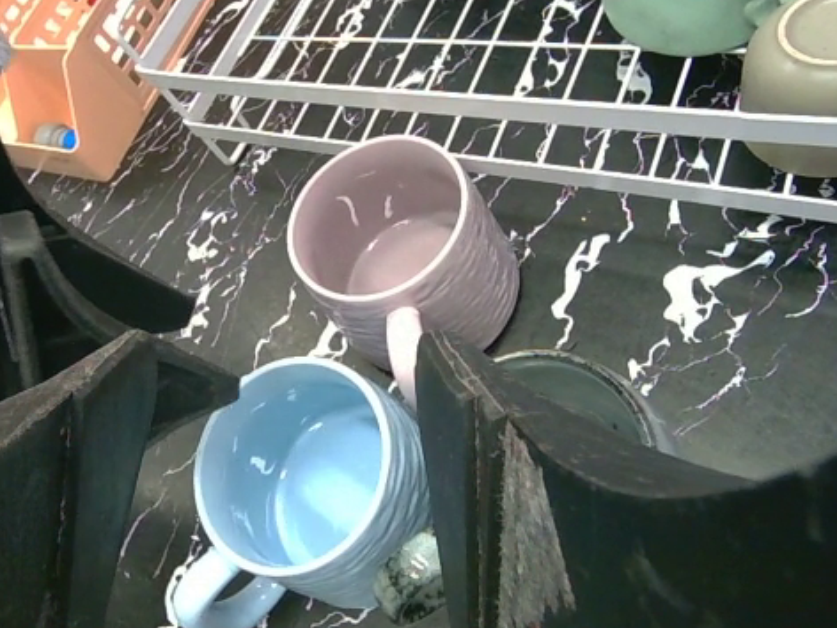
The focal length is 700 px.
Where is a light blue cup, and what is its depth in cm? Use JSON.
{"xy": [309, 478], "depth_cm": 34.9}
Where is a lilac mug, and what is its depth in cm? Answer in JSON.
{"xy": [399, 247], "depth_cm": 40.7}
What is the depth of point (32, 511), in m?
0.087
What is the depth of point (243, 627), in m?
0.318
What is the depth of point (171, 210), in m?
0.517
